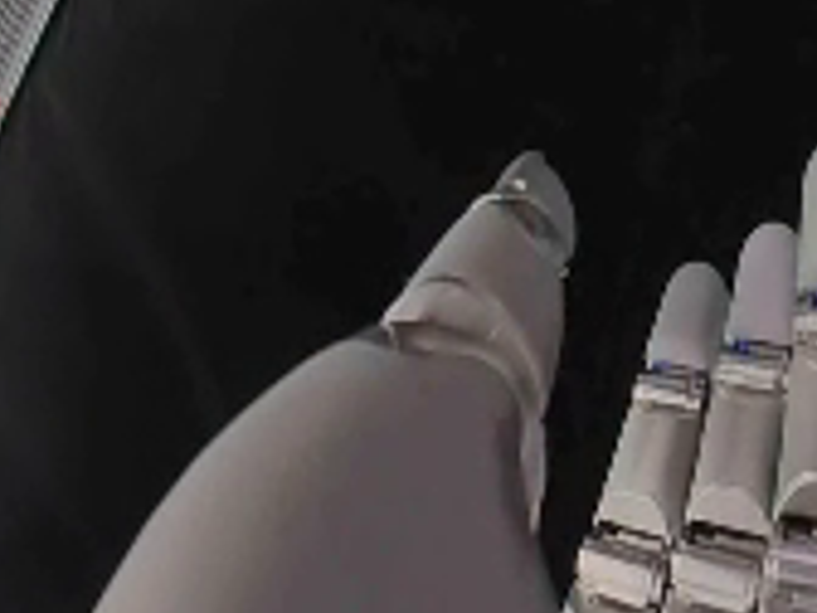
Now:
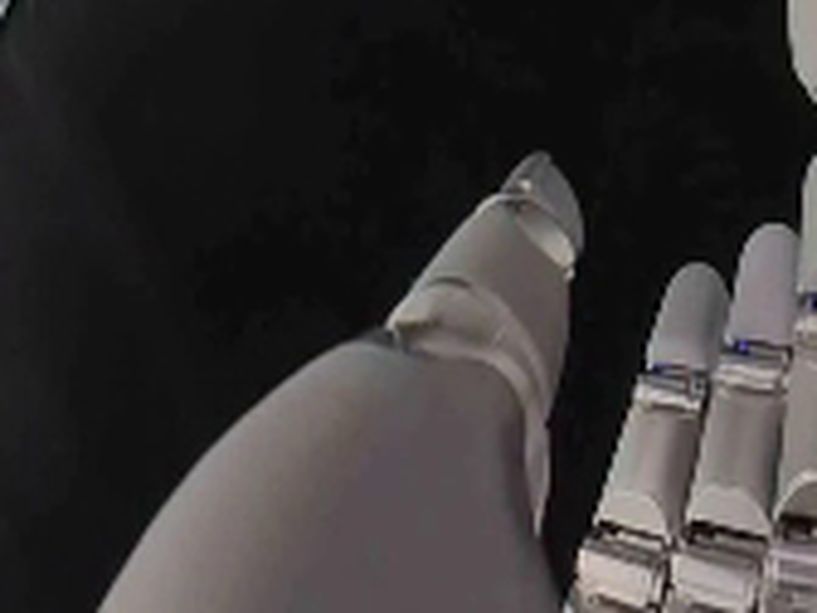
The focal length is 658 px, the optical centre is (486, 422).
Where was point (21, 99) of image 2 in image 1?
[53, 127]
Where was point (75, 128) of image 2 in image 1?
[107, 157]
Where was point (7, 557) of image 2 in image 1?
[36, 583]
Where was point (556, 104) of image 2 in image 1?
[591, 138]
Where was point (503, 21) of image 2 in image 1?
[536, 54]
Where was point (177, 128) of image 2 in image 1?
[209, 159]
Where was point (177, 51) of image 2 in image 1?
[209, 81]
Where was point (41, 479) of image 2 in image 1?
[71, 507]
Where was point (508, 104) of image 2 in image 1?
[542, 138]
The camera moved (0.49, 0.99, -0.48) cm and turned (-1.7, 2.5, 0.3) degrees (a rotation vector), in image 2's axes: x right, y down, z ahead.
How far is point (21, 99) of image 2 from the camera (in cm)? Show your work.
Match in image 1: (53, 127)
Lens distortion: too large to triangulate
Depth ≈ 83.3 cm
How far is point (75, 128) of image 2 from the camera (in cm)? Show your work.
Match in image 1: (107, 157)
Lens distortion: too large to triangulate
Depth ≈ 77.6 cm
